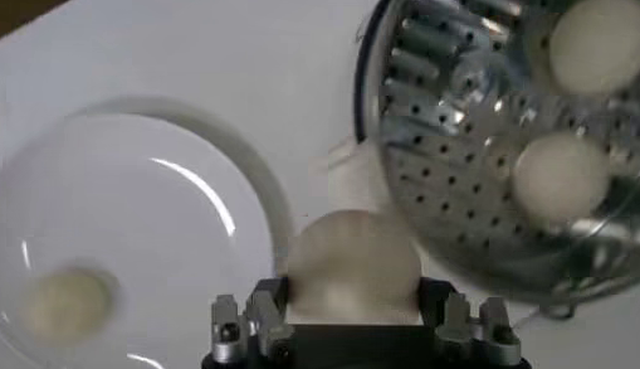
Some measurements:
Seen from the camera, the surface at (138, 58) lies at a depth of 45 centimetres.
The nearer to the camera, of the surface at (235, 270) and the surface at (455, 168), is the surface at (455, 168).
The estimated depth of the surface at (269, 169) from the camera is 48 centimetres.
The distance between the lens and the surface at (221, 145) is 47 centimetres.
The surface at (113, 149) is at a depth of 45 centimetres.
The distance between the camera and the surface at (10, 97) comes out to 44 centimetres.
The actual distance between the surface at (235, 270) and the surface at (113, 149) is close to 19 centimetres.
